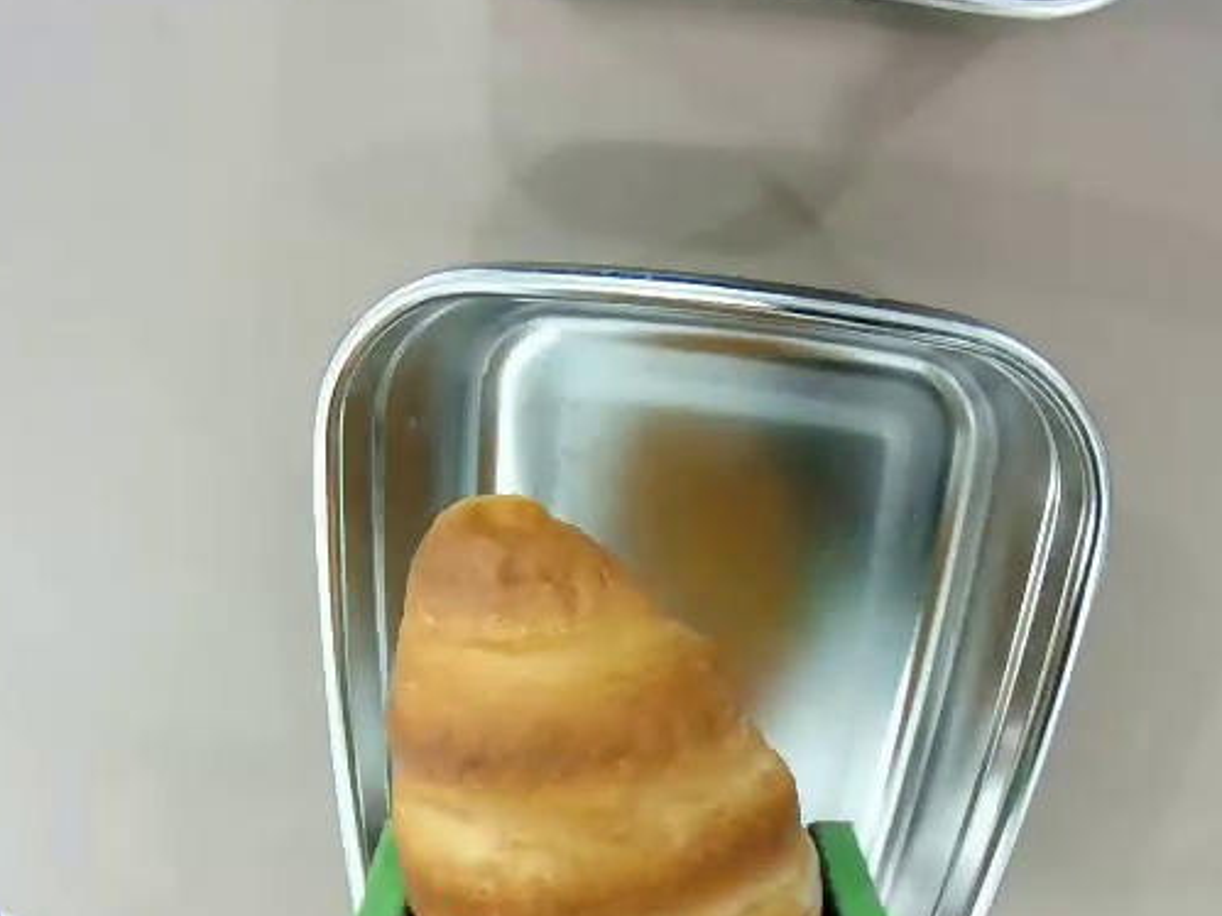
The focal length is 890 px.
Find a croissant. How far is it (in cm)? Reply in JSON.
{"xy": [593, 811], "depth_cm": 9.7}
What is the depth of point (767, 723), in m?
0.201
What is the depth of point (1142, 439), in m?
0.165
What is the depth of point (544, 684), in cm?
9.9
